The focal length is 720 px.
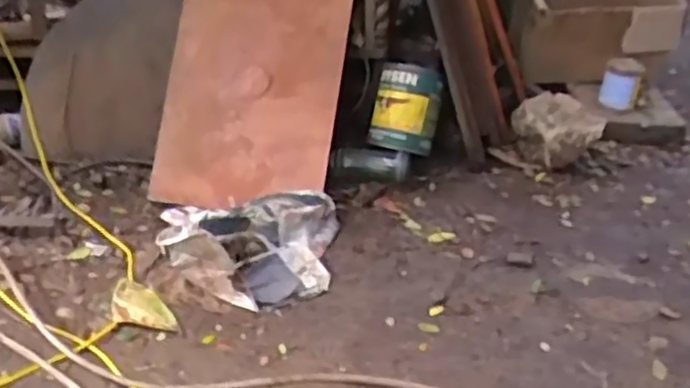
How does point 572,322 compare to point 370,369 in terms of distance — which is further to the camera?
point 572,322

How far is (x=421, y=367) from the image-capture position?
1.243 metres

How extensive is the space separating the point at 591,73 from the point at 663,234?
82.4 centimetres

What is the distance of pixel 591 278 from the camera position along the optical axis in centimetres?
147.9

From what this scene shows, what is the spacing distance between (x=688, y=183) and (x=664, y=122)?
353 mm

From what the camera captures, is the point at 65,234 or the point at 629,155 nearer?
the point at 65,234

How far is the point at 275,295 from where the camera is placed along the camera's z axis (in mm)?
1396

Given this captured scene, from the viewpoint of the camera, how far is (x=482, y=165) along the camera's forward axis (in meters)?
1.847

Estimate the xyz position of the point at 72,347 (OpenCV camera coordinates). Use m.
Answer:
(-0.469, 0.264, 1.236)

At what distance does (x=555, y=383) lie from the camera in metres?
1.225

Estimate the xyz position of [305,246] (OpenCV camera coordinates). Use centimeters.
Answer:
(-8.2, 10.8, 148.5)

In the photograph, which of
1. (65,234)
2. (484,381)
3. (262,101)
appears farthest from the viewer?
(262,101)

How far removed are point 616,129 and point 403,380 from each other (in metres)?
1.200

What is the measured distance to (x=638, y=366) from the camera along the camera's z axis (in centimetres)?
127.5

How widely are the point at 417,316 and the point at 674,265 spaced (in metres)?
0.608

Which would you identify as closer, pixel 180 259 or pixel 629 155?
pixel 180 259

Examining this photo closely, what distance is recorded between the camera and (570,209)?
5.689 feet

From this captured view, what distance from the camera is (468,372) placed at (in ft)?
4.057

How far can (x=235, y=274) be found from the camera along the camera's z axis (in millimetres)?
1359

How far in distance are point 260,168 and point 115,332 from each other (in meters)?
0.534

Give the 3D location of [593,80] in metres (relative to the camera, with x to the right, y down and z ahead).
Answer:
(0.815, -0.372, 2.359)

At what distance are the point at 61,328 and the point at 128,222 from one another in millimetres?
373

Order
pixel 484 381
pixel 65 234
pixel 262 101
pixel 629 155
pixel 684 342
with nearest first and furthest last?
pixel 484 381 → pixel 684 342 → pixel 65 234 → pixel 262 101 → pixel 629 155
